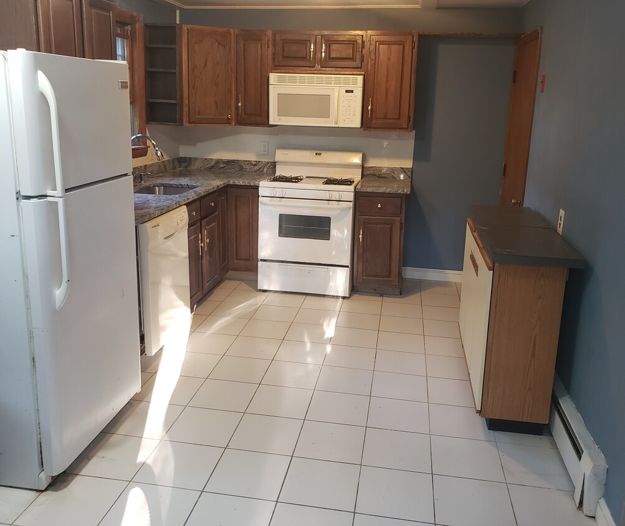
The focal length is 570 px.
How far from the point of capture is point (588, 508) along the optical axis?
2.12 metres

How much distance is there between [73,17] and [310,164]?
8.22ft

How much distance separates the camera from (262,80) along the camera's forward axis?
4.51m

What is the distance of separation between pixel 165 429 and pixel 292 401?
649 millimetres

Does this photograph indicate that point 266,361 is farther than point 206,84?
No

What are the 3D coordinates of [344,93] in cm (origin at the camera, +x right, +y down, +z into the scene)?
(24, -130, 440)

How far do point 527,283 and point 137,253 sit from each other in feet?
6.39

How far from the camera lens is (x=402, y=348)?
3617 mm

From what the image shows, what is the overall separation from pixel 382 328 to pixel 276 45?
2300 millimetres

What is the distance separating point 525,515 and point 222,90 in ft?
12.0

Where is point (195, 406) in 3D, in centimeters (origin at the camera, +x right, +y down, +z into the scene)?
(-58, 71, 284)

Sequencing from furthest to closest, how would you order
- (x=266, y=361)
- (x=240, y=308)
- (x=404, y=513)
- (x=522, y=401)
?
1. (x=240, y=308)
2. (x=266, y=361)
3. (x=522, y=401)
4. (x=404, y=513)

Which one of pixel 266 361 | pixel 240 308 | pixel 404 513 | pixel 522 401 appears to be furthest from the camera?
pixel 240 308

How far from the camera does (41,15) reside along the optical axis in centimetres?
241

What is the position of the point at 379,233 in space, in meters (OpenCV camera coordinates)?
(0.52, -0.23, 4.43)

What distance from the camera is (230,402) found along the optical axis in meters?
2.90

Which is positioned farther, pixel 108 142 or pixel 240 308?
pixel 240 308

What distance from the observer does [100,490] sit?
7.25ft

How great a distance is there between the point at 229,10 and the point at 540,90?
2.60 m

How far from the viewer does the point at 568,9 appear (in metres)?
3.03

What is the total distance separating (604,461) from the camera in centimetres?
205

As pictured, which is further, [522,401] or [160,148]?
[160,148]

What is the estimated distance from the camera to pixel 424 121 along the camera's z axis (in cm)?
469
